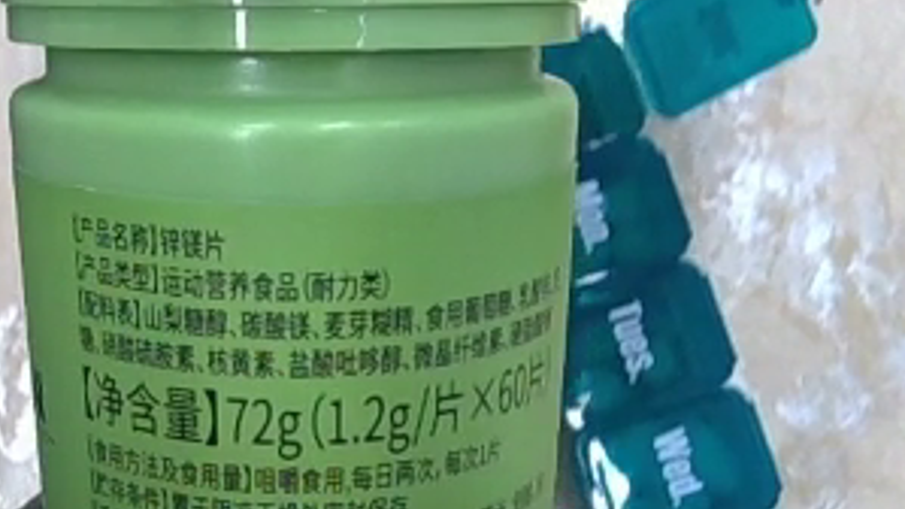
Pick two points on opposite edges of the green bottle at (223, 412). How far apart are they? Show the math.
Actual size ≈ 4.5 cm
Endpoints: (38, 416), (558, 407)
Size in pixels = √((558 − 38)² + (416 − 407)²) = 520 px
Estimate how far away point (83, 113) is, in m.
0.09
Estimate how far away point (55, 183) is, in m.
0.09
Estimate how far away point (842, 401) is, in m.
0.28
